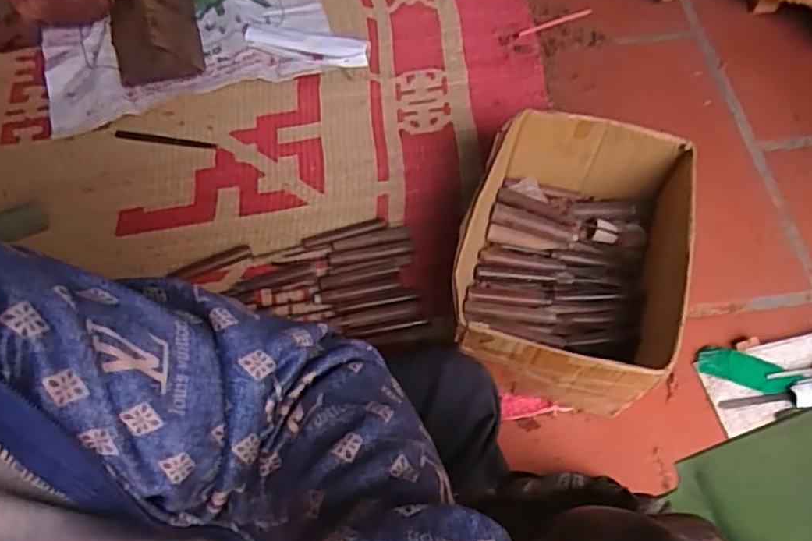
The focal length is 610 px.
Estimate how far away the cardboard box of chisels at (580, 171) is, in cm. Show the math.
Opposite edges: (580, 114), (582, 413)
Actual span ≈ 38.6 cm
Span in the image = √((582 − 580)² + (413 − 114)²) = 299 px
Depth = focal length × actual span ÷ span in the image = 610 × 38.6 ÷ 299 = 78.7 cm
